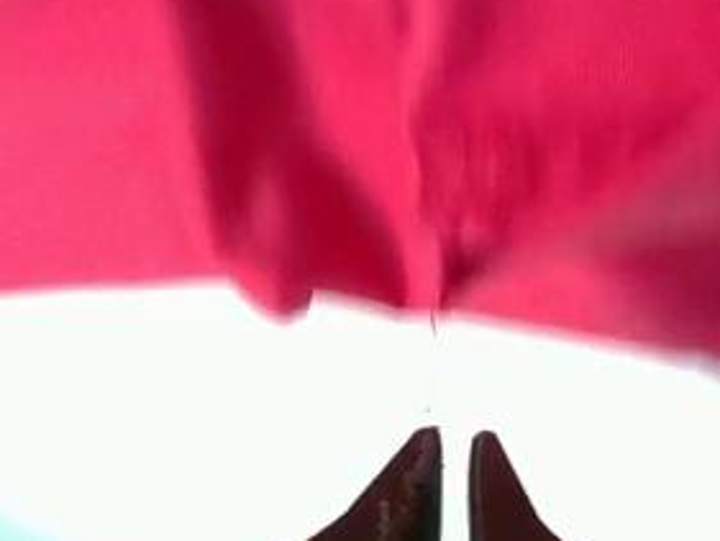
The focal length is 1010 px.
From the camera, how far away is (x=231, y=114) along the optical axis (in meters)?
0.186

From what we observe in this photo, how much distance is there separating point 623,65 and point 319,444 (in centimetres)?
13.6

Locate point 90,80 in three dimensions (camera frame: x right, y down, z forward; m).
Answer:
(-0.054, -0.038, 0.215)

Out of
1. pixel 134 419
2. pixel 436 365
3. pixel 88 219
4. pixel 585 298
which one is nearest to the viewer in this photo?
pixel 585 298

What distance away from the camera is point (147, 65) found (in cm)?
19.9

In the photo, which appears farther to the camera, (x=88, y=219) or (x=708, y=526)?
(x=88, y=219)

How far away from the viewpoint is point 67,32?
0.211 m

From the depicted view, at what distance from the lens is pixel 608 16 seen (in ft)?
0.480

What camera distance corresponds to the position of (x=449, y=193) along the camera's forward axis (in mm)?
177

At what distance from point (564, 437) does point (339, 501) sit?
76mm

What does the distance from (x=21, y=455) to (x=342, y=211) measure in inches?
7.60

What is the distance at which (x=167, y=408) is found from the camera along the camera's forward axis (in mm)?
278

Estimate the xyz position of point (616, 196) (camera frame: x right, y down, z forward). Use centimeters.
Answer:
(4.2, -1.2, 16.1)

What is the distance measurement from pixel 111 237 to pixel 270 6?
83 mm

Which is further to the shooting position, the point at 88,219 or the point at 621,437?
the point at 88,219

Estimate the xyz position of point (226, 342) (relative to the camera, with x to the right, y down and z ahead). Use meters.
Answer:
(-0.031, 0.017, 0.248)

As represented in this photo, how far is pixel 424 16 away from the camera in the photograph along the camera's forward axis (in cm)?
15.6

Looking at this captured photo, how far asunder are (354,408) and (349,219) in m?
0.063

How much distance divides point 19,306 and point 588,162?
18.2 centimetres

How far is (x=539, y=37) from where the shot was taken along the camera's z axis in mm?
152

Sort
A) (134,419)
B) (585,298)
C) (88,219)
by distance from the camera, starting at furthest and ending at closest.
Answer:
(134,419) > (88,219) > (585,298)

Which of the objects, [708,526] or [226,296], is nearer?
[708,526]

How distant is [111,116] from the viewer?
218 mm
